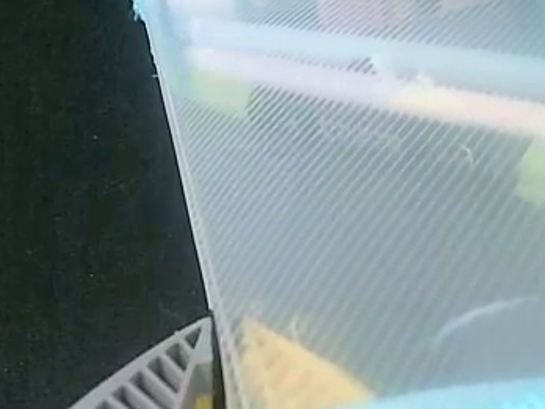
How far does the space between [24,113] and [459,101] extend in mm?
145

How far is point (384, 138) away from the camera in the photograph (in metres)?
0.209

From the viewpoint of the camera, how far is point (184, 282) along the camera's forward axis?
0.247 meters

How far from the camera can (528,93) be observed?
8.22 inches

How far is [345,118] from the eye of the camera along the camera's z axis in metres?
0.216

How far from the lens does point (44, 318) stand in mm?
249

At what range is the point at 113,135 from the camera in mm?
248

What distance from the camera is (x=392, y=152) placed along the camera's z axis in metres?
0.205

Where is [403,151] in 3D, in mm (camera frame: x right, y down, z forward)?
(38, -15, 205)

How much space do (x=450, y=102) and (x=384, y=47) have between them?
3.2 cm

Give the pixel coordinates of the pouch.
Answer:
[442,204]

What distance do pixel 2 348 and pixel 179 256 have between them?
0.069m

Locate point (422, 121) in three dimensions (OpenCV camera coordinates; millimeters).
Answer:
(44, -25, 211)

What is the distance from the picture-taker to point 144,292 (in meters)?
0.246

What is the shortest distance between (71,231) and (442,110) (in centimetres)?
13.0
